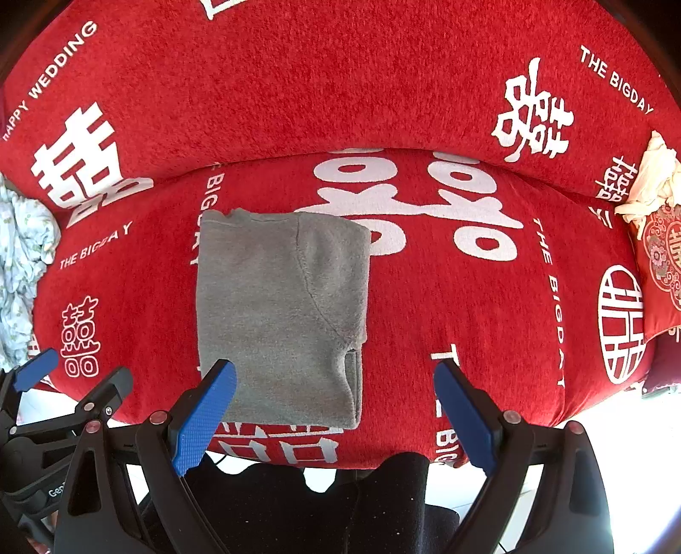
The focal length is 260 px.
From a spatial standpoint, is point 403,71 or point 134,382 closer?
point 403,71

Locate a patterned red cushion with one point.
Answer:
(663, 273)

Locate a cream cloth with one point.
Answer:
(650, 179)

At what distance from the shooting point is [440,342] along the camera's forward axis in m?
0.326

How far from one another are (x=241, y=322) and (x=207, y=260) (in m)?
0.100

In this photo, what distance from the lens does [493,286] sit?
345 millimetres

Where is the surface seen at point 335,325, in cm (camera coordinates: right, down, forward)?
(0.0, 4.1, 29.8)

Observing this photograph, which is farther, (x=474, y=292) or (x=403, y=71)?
(x=474, y=292)

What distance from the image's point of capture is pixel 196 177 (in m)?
0.428

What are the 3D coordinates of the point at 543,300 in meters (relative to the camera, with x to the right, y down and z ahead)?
(0.353, 0.018, 0.344)

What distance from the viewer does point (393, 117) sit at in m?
0.313

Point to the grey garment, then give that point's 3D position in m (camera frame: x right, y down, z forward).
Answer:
(276,306), at (-0.069, 0.019, 0.304)

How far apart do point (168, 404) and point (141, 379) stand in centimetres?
7.3

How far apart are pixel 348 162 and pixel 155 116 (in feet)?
1.121

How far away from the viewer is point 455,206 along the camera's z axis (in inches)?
15.04

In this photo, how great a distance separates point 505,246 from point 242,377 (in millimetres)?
432

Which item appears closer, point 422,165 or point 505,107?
point 505,107

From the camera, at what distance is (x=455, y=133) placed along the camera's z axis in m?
0.326

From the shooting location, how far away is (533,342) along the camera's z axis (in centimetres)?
32.5

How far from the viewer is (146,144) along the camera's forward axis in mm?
307
